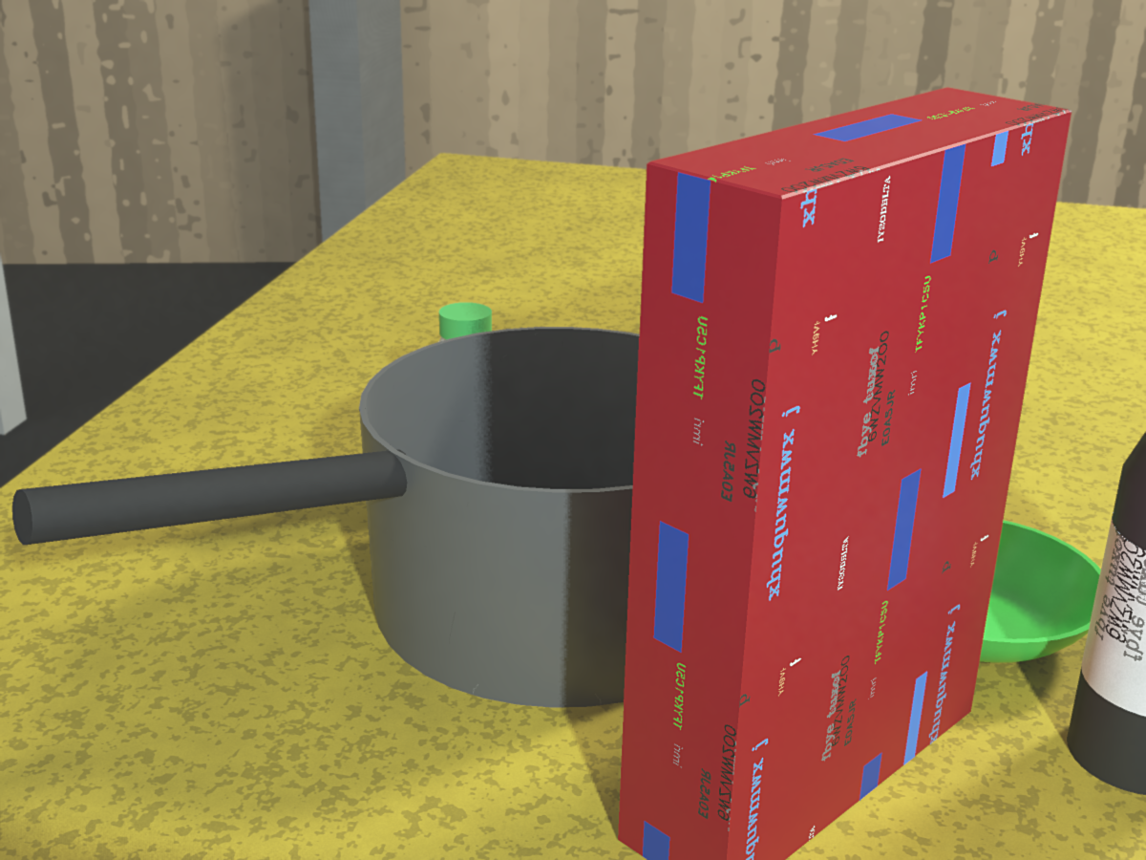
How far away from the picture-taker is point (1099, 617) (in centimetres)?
61.3

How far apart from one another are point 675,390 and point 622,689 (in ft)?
0.746

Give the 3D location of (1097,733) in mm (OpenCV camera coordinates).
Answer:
(229, 132, 624)

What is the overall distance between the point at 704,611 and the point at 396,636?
0.775 feet

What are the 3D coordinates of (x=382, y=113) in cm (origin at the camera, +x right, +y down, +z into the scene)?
(-44.7, -74.3, 335.3)

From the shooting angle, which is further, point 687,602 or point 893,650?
point 893,650

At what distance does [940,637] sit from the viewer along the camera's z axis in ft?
2.030

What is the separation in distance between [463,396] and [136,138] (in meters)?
3.016

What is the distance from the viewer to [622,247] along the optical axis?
1.302m

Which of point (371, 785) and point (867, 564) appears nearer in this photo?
point (867, 564)

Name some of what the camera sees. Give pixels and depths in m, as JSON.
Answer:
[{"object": "box", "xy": [822, 457], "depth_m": 0.498}]

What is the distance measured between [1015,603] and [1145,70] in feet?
10.964

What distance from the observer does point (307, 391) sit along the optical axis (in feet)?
3.265

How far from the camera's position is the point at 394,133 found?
3450 millimetres

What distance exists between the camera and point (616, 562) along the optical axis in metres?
0.637

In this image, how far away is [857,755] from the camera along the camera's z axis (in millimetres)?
595

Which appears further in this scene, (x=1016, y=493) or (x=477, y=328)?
(x=1016, y=493)

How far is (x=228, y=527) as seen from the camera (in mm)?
818
